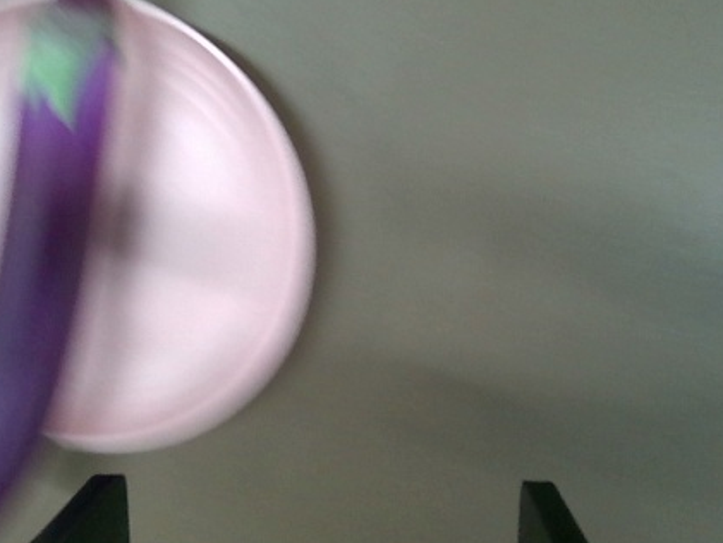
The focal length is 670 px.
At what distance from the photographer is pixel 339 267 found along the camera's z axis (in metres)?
0.305

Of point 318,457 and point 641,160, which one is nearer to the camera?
point 641,160

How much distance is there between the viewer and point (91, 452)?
33.1 centimetres

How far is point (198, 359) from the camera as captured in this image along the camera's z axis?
1.011ft

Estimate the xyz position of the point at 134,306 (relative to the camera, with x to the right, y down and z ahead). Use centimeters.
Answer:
(-10.6, 1.6, 31.0)

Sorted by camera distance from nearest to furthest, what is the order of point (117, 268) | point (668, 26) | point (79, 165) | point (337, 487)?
point (79, 165) < point (668, 26) < point (117, 268) < point (337, 487)

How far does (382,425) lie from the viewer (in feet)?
1.050

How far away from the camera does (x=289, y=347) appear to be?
31.3cm

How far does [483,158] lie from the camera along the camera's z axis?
0.955ft

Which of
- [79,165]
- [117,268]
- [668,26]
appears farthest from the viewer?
[117,268]

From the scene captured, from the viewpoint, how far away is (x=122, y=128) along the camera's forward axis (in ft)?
0.962

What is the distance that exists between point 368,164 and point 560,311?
11.0 cm

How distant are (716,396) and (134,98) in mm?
297

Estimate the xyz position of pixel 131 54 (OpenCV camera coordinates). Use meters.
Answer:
(-0.098, -0.092, 0.281)

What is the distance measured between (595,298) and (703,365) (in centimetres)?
6.0

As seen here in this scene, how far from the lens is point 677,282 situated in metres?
0.297

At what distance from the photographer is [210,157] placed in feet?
0.963

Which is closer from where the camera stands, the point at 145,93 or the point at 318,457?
the point at 145,93

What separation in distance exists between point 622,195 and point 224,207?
176 mm

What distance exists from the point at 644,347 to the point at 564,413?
0.048m

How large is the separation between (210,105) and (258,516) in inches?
7.86

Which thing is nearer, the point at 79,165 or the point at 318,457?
the point at 79,165

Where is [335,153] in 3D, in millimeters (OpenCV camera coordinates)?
(-11, -52, 294)
